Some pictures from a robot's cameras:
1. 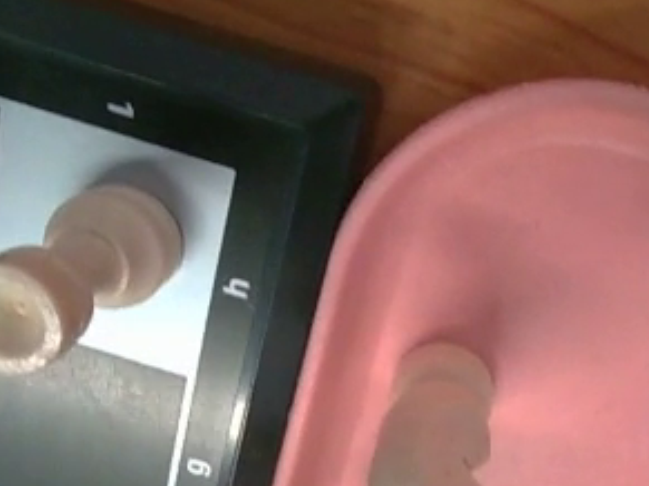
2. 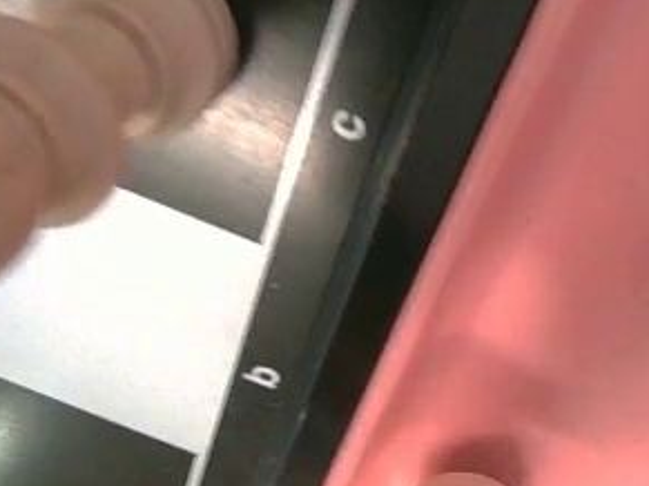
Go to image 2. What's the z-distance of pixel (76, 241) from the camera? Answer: 9.7 cm
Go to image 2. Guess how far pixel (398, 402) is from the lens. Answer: 10.9 cm
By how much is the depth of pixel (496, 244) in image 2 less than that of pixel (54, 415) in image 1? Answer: 4.1 cm
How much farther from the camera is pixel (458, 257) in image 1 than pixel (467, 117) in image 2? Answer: 5.1 cm
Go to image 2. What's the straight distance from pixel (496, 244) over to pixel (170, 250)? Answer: 3.6 cm
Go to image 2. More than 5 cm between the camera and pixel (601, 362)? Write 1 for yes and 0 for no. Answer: 1
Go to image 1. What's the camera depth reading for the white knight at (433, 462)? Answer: 10.9 cm
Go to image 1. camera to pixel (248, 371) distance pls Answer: 13.0 cm
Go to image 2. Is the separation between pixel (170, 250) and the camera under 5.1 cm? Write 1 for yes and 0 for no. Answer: 0
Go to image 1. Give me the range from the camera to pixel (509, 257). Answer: 13.0 cm
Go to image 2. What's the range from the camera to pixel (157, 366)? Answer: 10.2 cm
